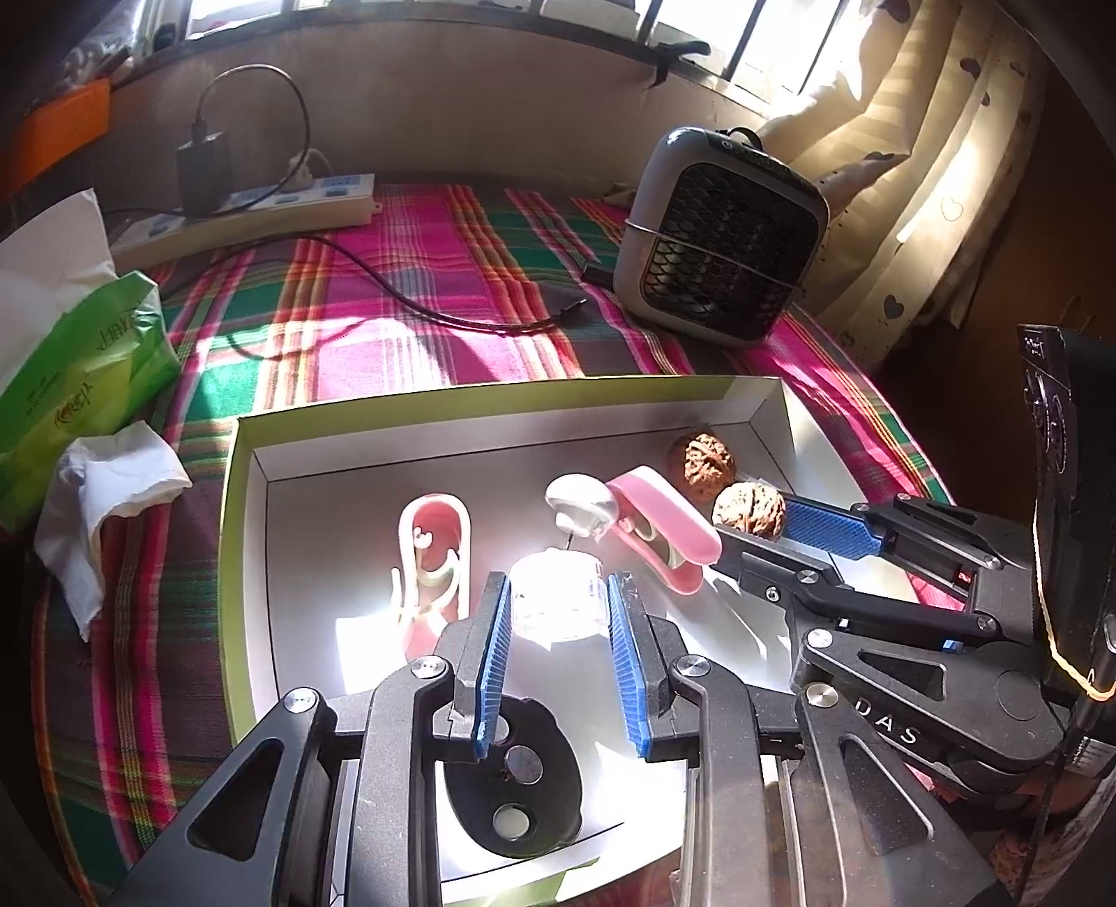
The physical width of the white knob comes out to 2.0 centimetres.
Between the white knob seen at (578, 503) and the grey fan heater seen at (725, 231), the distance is 18.2 centimetres.
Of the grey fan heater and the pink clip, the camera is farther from the grey fan heater.
